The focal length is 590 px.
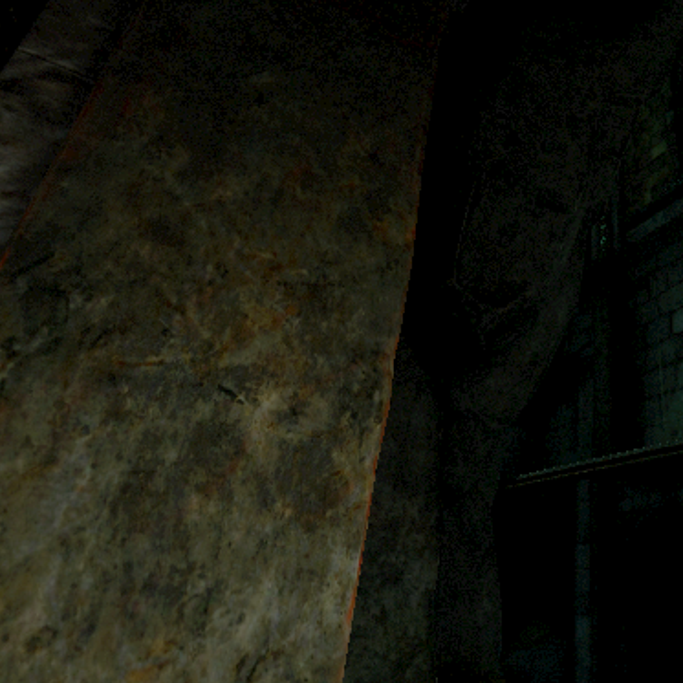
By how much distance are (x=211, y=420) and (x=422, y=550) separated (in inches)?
70.5

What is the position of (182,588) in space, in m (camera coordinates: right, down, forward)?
(-0.20, 0.32, 0.84)

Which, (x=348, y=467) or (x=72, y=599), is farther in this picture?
(x=348, y=467)

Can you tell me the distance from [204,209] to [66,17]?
2.18 ft

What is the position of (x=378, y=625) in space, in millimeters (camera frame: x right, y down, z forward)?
(154, 1026, 2255)

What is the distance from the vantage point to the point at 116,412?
88cm

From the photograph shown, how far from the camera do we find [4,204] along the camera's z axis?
1.15 meters

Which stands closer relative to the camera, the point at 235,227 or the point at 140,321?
the point at 140,321

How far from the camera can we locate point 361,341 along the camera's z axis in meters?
1.03

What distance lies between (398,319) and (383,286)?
0.07m

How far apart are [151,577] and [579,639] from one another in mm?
9668

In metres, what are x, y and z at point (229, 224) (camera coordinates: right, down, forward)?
(-0.18, -0.20, 1.02)

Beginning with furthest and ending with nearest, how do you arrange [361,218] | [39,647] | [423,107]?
[423,107] → [361,218] → [39,647]

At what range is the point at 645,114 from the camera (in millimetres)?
14590

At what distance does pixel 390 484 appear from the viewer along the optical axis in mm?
2539

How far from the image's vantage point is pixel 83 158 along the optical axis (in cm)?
98

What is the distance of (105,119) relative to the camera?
101cm

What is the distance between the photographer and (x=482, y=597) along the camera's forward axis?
3417 millimetres

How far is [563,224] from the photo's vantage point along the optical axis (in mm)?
2708

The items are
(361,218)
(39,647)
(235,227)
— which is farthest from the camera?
(361,218)

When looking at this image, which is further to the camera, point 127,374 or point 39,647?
point 127,374

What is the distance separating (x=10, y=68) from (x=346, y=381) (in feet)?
3.05

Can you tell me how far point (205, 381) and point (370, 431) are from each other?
0.88ft
